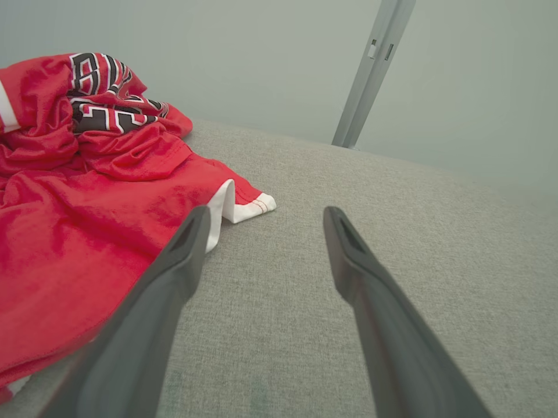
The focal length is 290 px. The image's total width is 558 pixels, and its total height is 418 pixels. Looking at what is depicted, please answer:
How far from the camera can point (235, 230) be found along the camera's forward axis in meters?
0.237

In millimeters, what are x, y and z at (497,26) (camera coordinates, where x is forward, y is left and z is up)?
(617, -479, 400)

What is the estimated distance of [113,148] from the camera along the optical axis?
9.28 inches

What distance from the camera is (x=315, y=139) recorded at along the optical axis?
77.2 centimetres

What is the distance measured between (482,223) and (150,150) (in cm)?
37.0

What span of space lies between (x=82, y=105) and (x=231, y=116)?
1.666 ft

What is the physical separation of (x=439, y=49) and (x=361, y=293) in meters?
0.762

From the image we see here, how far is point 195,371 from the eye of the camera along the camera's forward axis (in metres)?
0.157

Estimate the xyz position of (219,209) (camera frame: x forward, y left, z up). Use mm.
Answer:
(202, 43, 0)

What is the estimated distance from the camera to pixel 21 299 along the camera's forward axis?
0.448 feet

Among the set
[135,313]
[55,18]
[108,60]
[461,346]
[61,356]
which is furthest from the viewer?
[55,18]

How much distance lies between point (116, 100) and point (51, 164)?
79 mm

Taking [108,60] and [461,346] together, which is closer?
[461,346]

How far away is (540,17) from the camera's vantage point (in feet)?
1.989

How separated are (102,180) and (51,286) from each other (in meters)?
0.117

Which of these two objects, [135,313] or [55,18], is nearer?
[135,313]

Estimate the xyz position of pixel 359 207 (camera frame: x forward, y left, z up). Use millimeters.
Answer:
(303, -84, 2)

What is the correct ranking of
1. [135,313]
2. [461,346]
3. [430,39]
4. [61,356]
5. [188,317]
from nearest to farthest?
[135,313] < [61,356] < [188,317] < [461,346] < [430,39]

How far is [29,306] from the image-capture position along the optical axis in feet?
0.435

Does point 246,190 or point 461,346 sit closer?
point 461,346

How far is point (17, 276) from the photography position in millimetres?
146

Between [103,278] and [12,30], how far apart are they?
0.722 meters

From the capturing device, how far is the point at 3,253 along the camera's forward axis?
0.148 metres
